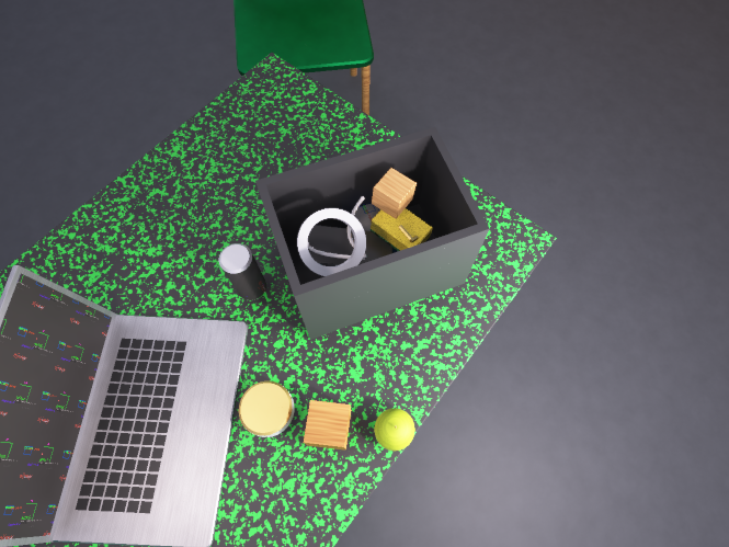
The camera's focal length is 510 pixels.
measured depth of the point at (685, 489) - 154.1 cm.
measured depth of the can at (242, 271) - 81.7 cm.
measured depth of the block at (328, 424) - 79.1 cm.
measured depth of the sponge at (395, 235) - 81.6 cm.
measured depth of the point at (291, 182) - 79.0 cm.
